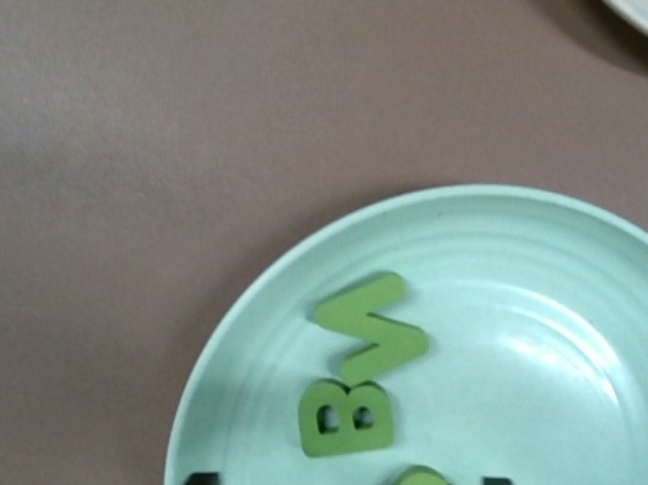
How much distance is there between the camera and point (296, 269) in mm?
201

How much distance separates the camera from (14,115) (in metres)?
0.228

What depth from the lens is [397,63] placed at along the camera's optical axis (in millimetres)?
224

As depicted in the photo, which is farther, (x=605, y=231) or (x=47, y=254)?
(x=47, y=254)

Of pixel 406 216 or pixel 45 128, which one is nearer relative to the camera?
pixel 406 216

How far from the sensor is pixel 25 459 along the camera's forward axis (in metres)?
0.226

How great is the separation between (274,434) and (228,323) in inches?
1.80

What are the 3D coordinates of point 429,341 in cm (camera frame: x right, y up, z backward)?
(3.6, -3.4, -21.6)

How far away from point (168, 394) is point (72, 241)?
6.1 cm

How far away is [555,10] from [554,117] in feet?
0.122

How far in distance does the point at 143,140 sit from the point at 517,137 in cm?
12.8

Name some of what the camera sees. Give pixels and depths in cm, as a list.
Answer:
- green plate (602, 374): 21.3 cm

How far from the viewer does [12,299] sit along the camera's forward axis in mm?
227

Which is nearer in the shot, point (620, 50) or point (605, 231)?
point (605, 231)

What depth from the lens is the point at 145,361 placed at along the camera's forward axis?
0.740 ft

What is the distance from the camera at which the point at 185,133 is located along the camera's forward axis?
22.6 cm

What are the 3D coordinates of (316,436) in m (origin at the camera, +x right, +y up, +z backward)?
(-0.002, -0.064, -0.209)

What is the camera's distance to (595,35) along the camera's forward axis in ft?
0.728
